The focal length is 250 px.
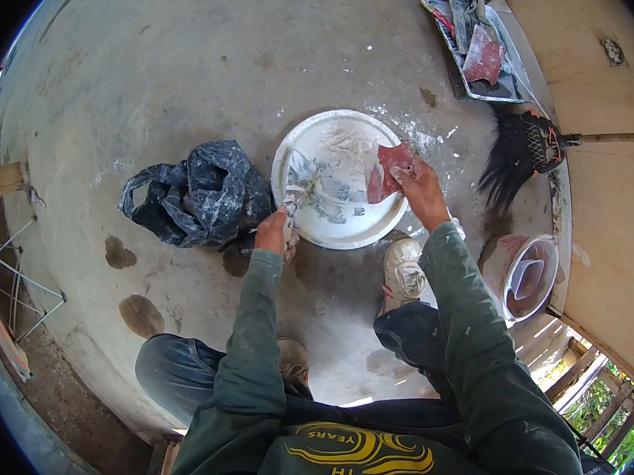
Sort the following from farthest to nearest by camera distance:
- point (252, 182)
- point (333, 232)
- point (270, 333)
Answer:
point (333, 232) → point (252, 182) → point (270, 333)

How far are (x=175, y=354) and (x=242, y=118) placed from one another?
472mm

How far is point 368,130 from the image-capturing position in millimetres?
483

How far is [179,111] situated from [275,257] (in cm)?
42.1

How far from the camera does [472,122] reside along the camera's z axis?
1.571 ft

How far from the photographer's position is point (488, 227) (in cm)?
55.4

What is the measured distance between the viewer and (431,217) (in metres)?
0.34

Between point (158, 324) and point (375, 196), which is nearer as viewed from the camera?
point (375, 196)

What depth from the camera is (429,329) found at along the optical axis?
1.345 feet

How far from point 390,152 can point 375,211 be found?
15.1 centimetres

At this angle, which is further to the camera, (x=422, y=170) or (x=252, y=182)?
(x=252, y=182)

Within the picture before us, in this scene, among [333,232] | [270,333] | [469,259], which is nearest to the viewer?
[469,259]

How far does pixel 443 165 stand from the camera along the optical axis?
0.51m

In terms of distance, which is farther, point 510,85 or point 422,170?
point 510,85

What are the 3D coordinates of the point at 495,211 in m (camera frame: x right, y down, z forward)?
(0.493, -0.074, 0.542)

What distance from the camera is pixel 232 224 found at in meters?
0.43

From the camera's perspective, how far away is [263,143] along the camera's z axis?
0.49 metres

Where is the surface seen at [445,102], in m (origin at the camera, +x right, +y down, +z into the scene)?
(0.308, -0.334, 0.469)

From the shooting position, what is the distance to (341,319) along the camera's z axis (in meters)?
0.59

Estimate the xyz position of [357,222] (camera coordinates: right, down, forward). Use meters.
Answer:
(0.088, -0.032, 0.530)

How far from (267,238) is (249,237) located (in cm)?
13.5

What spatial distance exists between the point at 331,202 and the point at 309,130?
16.2 cm

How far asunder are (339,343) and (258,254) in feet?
1.21
